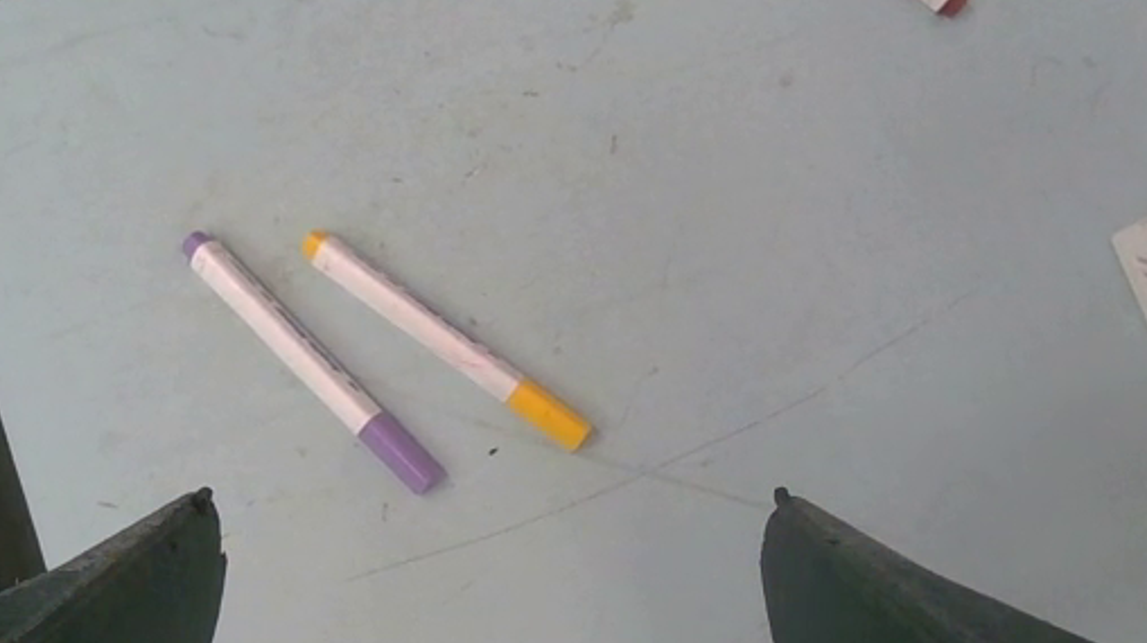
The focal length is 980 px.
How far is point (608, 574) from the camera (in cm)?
34.9
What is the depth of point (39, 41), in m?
0.360
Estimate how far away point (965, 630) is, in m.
0.092
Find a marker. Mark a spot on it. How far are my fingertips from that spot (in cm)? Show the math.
Where the fingertips would meet: pixel (489, 515), depth ~ 14.9 cm
Marker: pixel (290, 341), depth ~ 34.1 cm
Forward = object depth - fingertip depth = 34.1 - 14.9 = 19.2 cm
Right of the fingertips ~ -7.2 cm
Down from the fingertips ~ -3.9 cm
Total distance = sqrt(forward**2 + right**2 + down**2) = sqrt(19.2**2 + (-7.2)**2 + (-3.9)**2) = 20.9 cm
